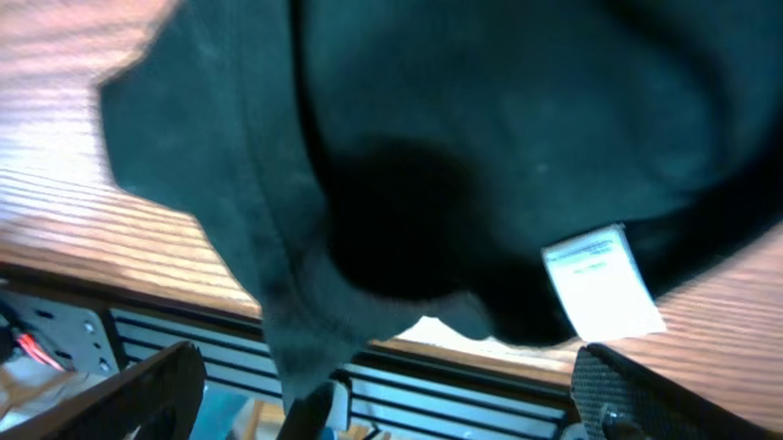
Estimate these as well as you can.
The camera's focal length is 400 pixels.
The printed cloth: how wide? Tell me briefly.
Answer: I can't spot any printed cloth.
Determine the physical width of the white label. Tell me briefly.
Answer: 2.7 centimeters
